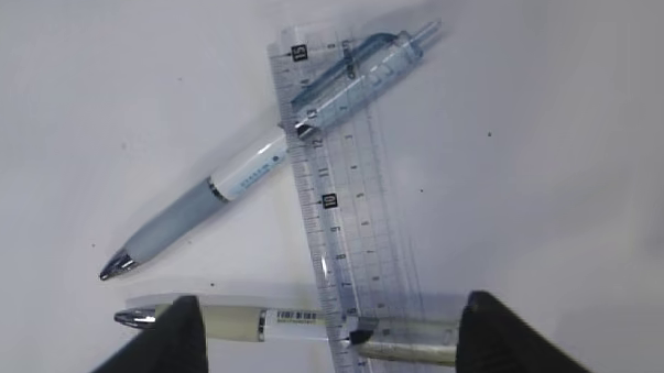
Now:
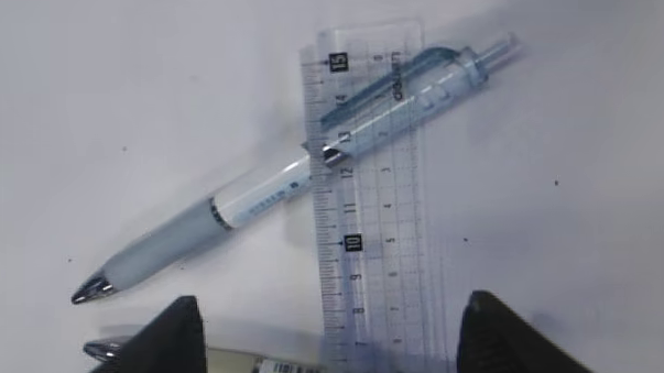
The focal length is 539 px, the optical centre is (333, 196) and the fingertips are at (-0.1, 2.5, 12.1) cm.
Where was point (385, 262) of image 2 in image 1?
[358, 214]
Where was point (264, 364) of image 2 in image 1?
[268, 313]
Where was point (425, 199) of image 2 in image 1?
[384, 158]
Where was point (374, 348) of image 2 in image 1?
[358, 286]
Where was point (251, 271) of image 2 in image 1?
[248, 235]
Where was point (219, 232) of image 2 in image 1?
[219, 206]
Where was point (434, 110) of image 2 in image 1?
[382, 85]
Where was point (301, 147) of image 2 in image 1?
[277, 127]
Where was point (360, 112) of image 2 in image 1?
[322, 93]
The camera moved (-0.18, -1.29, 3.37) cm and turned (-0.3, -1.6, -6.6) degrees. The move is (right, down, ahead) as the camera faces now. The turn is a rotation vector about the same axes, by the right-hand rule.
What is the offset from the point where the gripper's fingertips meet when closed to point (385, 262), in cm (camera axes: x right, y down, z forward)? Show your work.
In image 1: (358, 214)
Lens distortion: small
With the camera's turn undone = (358, 214) rotated by (0.3, 1.6, 6.6) degrees = (371, 215)
Shift in y = 215 − 262 = -47 px
Pixels from centre = 215 − 196 = 19 px
Depth = (focal length × move down − pixels from centre × move ahead) / shift = (539 × (-1.29) − 19 × 3.37) / (-47) = (-695.31 − 64.03) / (-47) = -759.34 / (-47) = 16.2 cm
Right of the camera = (x − centre x) × depth / focal length = (385 − 333) × 16.2 / 539 = 1.6 cm
Down from the camera = (y − centre y) × depth / focal length = (262 − 196) × 16.2 / 539 = 2.0 cm
From the fingertips = (right, down, depth) − fingertips = (1.6, 2.0, 16.2) − (-0.1, 2.5, 12.1) = (1.7, -0.5, 4.1) cm
Would closing now pinch that exact spot? no
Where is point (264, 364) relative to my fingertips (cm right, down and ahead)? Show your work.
In image 1: (268, 313)
Lens distortion: small
With the camera's turn undone = (268, 313) rotated by (0.3, 1.6, 6.6) degrees = (270, 302)
Shift in y = 302 − 364 = -62 px
Pixels from centre = 302 − 196 = 106 px
Depth = (focal length × move down − pixels from centre × move ahead) / shift = (539 × (-1.29) − 106 × 3.37) / (-62) = (-695.31 − 357.22) / (-62) = -1052.53 / (-62) = 17.0 cm
Right of the camera = (x − centre x) × depth / focal length = (264 − 333) × 17.0 / 539 = -2.2 cm
Down from the camera = (y − centre y) × depth / focal length = (364 − 196) × 17.0 / 539 = 5.3 cm
From the fingertips = (right, down, depth) − fingertips = (-2.2, 5.3, 17.0) − (-0.1, 2.5, 12.1) = (-2.1, 2.8, 4.9) cm
Would closing now pinch that exact spot? no
